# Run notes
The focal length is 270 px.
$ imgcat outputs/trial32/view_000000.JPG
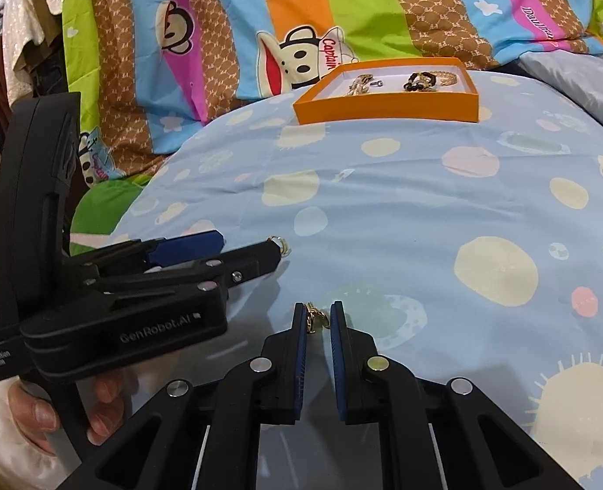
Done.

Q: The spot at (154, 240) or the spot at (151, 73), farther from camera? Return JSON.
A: {"result": "spot at (151, 73)"}
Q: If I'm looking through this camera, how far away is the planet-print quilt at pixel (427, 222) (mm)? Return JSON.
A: {"result_mm": 151}
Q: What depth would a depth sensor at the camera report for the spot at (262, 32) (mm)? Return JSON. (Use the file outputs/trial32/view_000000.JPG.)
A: {"result_mm": 437}
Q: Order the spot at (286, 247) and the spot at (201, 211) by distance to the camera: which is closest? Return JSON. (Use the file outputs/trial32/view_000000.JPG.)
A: {"result": "spot at (286, 247)"}
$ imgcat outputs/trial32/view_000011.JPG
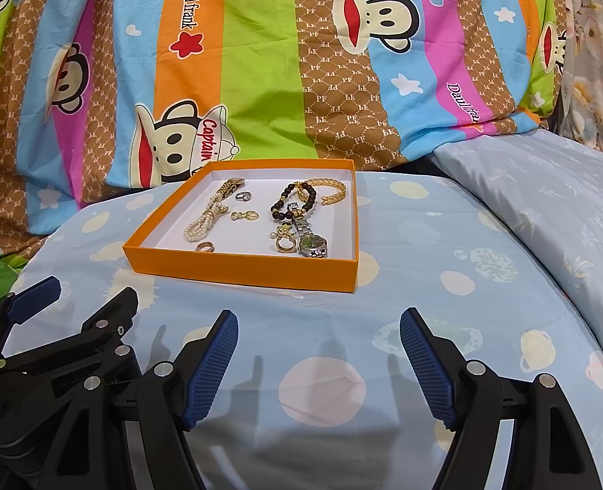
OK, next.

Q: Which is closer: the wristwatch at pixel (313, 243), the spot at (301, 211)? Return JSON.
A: {"result": "wristwatch at pixel (313, 243)"}
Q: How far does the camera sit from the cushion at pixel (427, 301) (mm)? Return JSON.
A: {"result_mm": 181}
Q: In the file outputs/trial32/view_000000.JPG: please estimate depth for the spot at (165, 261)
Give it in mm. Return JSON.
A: {"result_mm": 172}
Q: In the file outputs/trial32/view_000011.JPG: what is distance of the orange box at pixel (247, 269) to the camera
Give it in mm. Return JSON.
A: {"result_mm": 196}
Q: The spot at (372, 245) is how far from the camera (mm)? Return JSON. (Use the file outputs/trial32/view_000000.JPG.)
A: {"result_mm": 156}
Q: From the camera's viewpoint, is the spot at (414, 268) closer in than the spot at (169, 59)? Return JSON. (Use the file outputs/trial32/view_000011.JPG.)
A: {"result": true}
